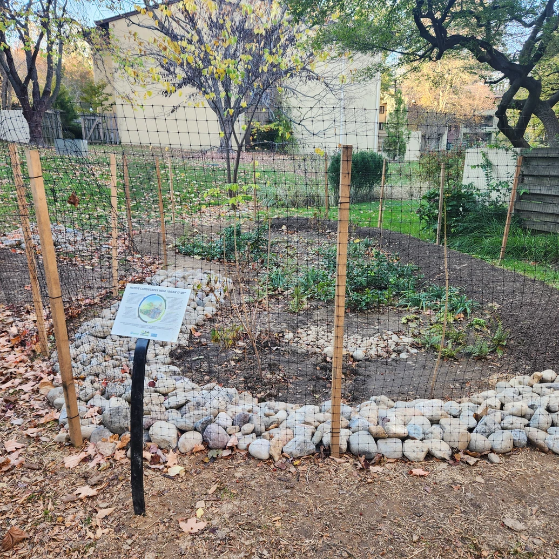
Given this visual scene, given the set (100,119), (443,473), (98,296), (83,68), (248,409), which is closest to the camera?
(443,473)

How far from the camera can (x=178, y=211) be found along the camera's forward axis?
11094 mm

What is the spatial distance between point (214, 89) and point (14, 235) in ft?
20.2

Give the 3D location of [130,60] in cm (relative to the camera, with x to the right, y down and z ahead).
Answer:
(-432, -636, 1238)

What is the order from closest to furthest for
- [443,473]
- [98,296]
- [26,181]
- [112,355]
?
[443,473], [112,355], [98,296], [26,181]

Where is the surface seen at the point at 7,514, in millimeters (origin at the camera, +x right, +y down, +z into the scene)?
(-1566, 1351, 2457)

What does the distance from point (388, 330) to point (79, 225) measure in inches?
261

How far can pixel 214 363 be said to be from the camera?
4301mm

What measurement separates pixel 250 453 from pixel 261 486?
31 cm

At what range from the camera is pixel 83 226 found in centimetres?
855

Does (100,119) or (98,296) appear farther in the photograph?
(100,119)

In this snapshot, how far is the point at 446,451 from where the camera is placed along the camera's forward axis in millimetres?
2924

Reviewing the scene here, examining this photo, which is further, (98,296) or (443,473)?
(98,296)

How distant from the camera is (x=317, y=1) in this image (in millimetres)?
9570

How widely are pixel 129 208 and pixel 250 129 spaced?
6893mm

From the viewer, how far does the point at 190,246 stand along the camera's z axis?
835 centimetres

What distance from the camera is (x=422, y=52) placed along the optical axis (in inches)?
461

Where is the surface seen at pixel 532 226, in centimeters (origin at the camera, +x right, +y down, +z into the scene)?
(492, -103, 832)

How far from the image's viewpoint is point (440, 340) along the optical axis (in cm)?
470

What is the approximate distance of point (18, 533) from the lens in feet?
7.57

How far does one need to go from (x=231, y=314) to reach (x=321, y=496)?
9.74 ft

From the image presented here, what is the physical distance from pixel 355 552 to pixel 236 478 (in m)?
0.84

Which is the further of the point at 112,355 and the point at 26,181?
the point at 26,181
